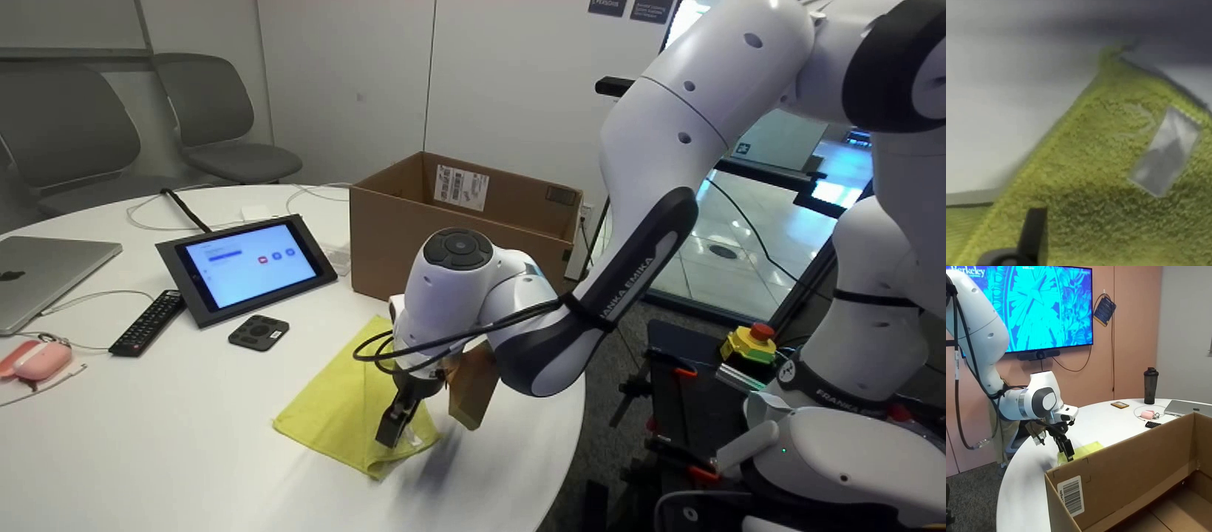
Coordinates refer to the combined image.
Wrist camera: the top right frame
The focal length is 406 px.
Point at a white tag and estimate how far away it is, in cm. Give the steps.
Pixel: (1166, 151)
Opposite edges: (1145, 190), (1187, 117)
Apparent span = √((1187 - 1145)² + (190 - 117)²) = 84 px
Real span ≈ 3.9 cm
Distance from the camera = focal length × real span / apparent span = 406 × 3.9 / 84 = 18.8 cm
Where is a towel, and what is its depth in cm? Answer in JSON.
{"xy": [1106, 137], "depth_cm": 18.2}
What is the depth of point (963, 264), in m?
0.21
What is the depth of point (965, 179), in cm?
20.0
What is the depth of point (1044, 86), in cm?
17.5
